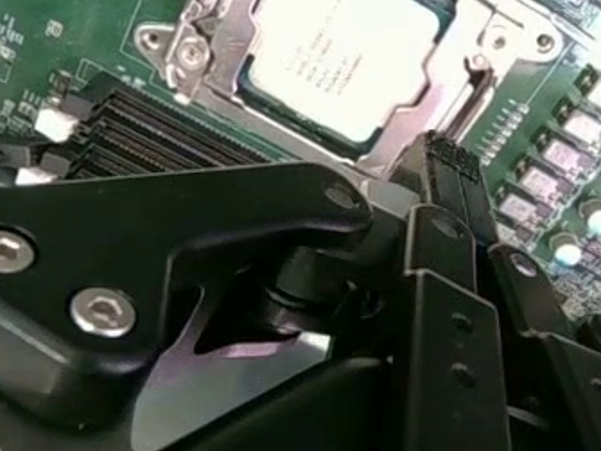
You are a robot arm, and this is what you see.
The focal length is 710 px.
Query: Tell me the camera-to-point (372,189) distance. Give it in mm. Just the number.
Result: 132
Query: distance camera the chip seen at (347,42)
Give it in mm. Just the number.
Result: 188
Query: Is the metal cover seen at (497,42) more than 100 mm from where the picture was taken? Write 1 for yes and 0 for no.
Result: 1
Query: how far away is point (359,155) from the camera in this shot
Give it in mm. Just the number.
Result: 206
